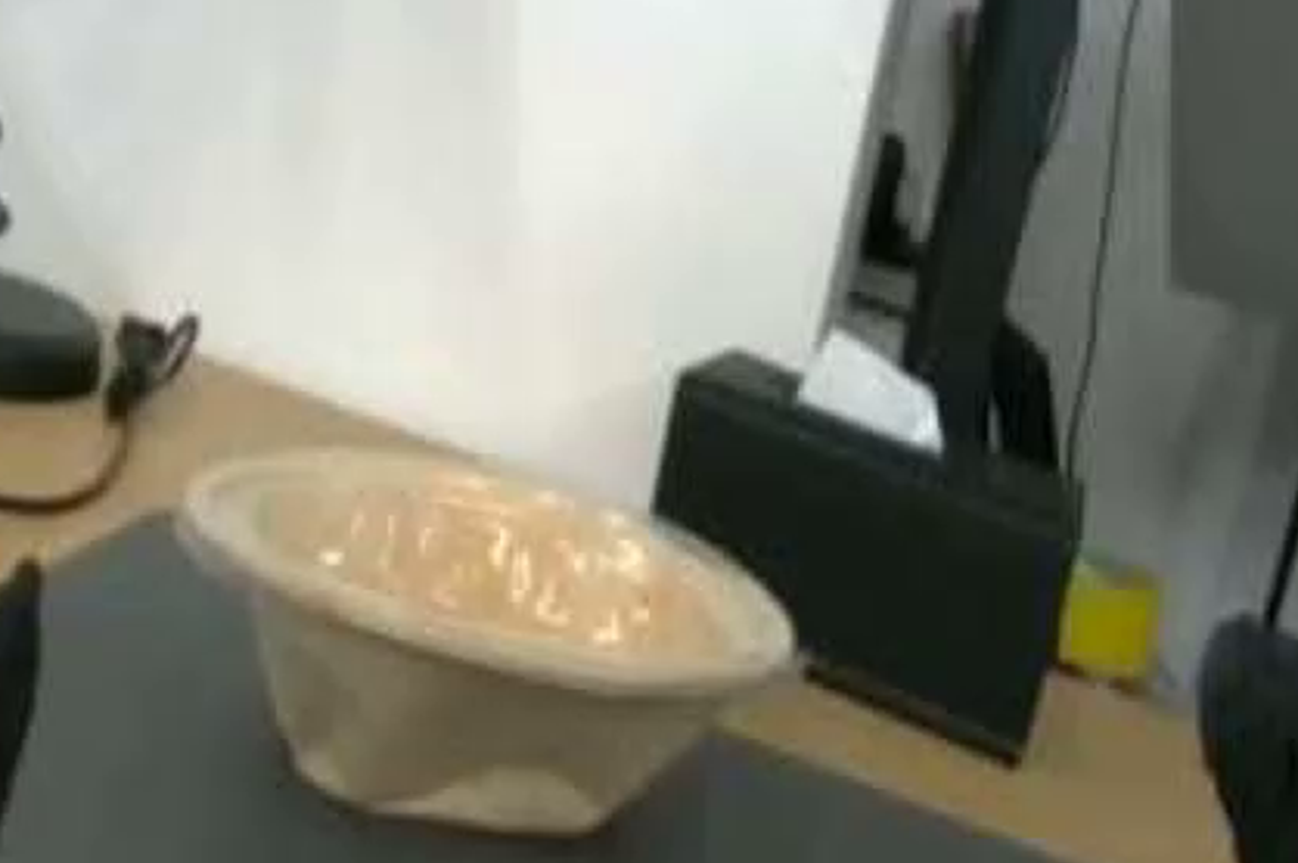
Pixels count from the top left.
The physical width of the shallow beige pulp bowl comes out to 16.0 centimetres.
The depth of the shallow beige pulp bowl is 45.4 centimetres.
